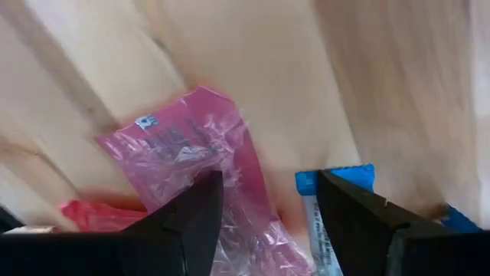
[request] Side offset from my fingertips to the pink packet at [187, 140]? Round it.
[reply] Left 4 cm
